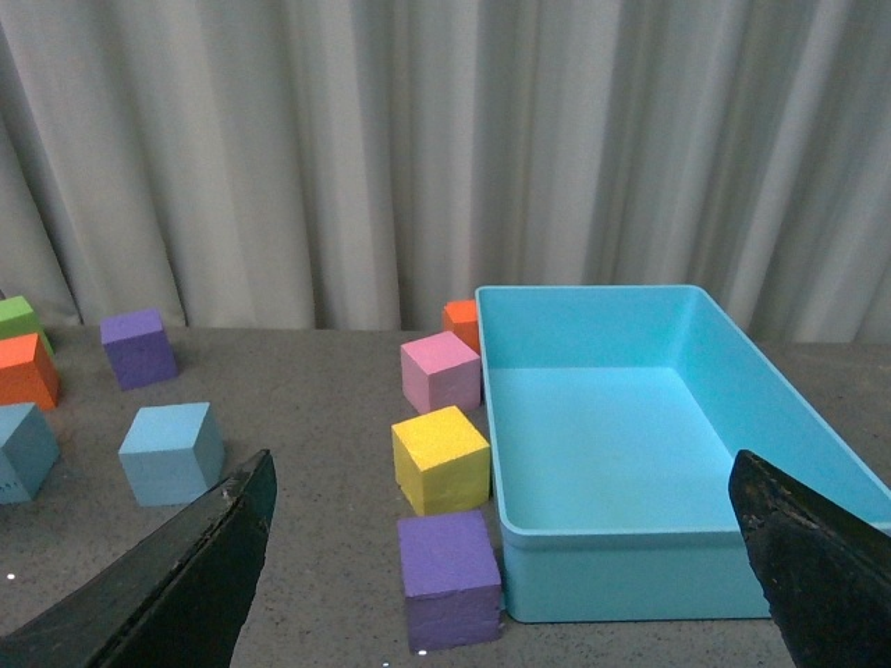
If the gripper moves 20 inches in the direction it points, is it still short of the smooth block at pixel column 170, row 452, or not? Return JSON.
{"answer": false}
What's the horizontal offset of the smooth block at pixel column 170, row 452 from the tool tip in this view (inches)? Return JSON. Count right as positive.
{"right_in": -8.9}
